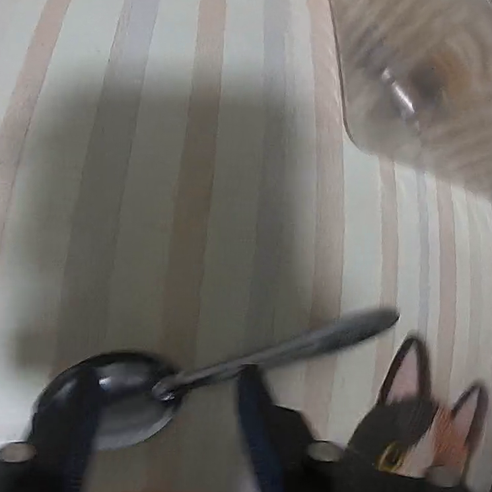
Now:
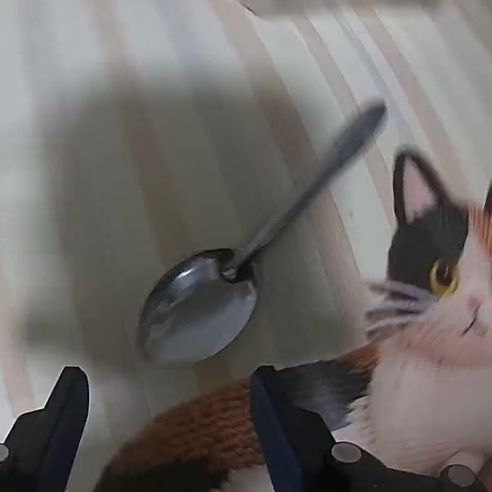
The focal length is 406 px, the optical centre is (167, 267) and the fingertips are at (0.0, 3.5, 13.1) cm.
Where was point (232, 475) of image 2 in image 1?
out of view
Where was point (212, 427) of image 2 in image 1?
out of view
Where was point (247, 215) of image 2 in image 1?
[251, 338]
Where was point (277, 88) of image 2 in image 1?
[336, 232]
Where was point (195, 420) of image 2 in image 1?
out of view
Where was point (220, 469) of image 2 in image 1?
out of view
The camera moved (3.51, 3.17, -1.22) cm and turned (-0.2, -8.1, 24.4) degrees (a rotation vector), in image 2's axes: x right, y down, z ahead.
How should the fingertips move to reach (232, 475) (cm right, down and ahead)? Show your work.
Match in image 1: out of view, so can't triangulate
Depth ≈ 14.5 cm
Right of the camera ≈ 2.6 cm
Down from the camera ≈ 8.2 cm
From the fingertips = (right, down, depth) - fingertips = (2.6, 8.2, 14.5) - (0.0, 3.5, 13.1) = (2.6, 4.7, 1.4) cm
Between the fingers? no
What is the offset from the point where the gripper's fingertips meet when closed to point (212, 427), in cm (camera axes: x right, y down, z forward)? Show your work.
Match in image 1: out of view, so can't triangulate
Depth ≈ 14.9 cm
Right of the camera ≈ 1.8 cm
Down from the camera ≈ 6.2 cm
From the fingertips = (right, down, depth) - fingertips = (1.8, 6.2, 14.9) - (0.0, 3.5, 13.1) = (1.8, 2.7, 1.8) cm
Between the fingers? no
